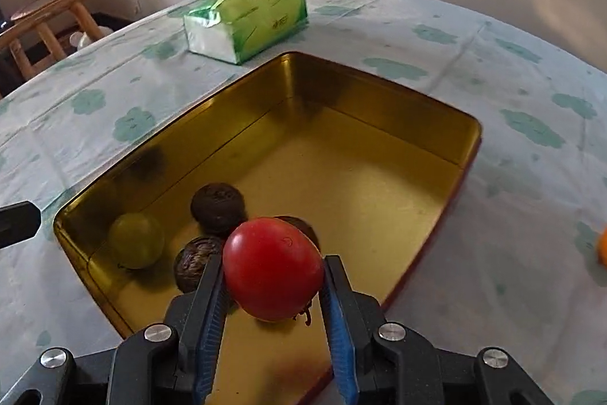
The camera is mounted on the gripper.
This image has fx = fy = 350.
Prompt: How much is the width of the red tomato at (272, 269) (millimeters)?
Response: 31

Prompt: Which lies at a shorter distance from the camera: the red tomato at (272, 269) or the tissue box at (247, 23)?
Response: red tomato

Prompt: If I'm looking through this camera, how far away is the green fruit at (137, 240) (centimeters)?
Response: 19.7

